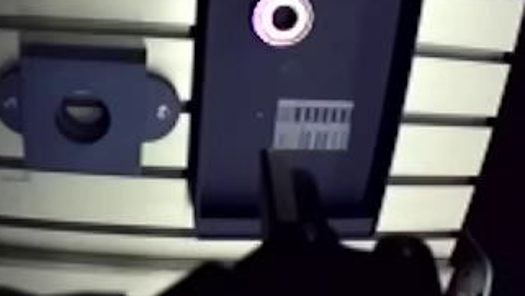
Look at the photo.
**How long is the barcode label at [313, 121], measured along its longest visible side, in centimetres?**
4.9 cm.

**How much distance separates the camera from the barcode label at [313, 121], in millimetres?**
405 mm.

